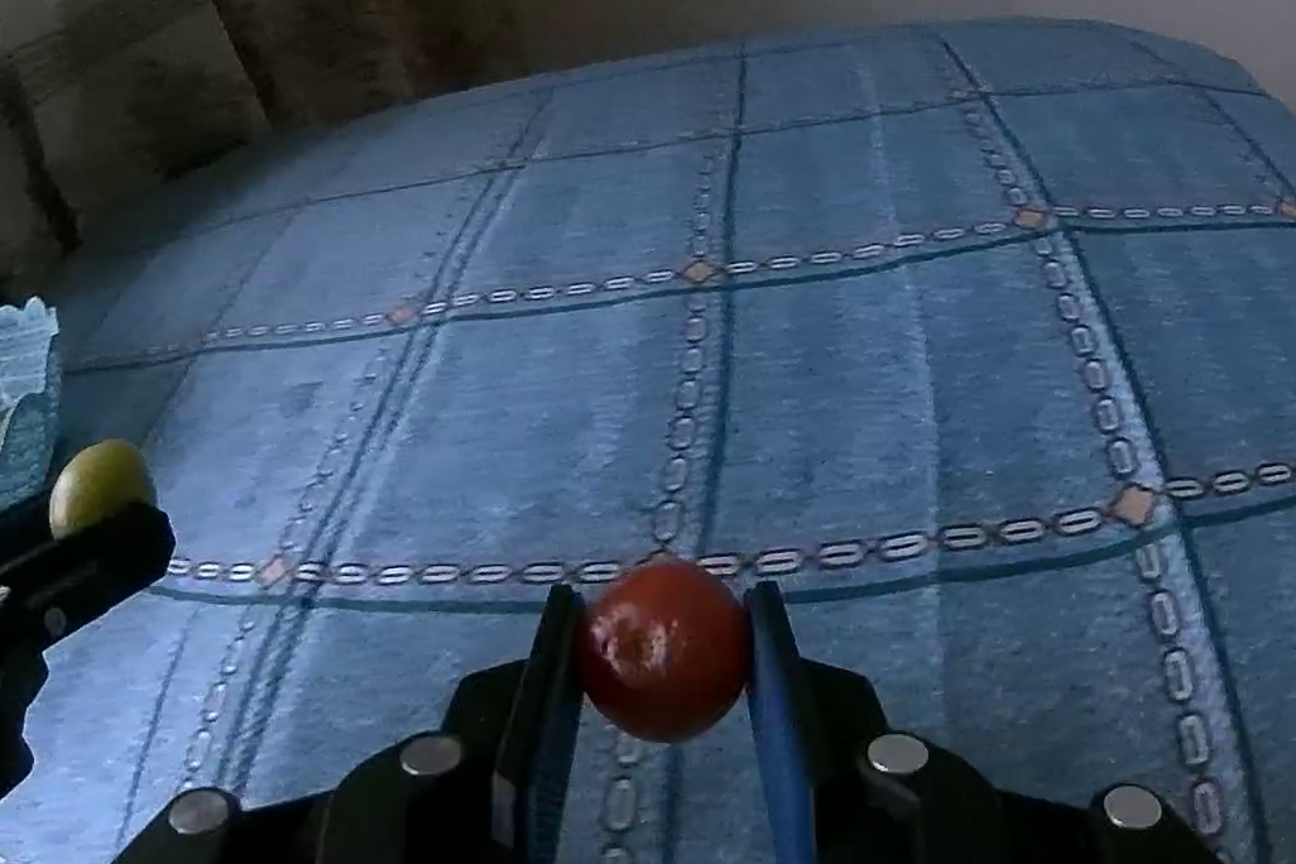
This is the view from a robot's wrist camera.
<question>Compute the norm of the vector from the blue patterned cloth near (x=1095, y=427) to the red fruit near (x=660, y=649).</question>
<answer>15.3 cm</answer>
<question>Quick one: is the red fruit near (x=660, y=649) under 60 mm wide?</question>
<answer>Yes</answer>
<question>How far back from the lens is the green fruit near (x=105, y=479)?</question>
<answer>14.3 cm</answer>
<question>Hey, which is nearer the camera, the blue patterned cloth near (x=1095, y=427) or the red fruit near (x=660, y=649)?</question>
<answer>The red fruit</answer>
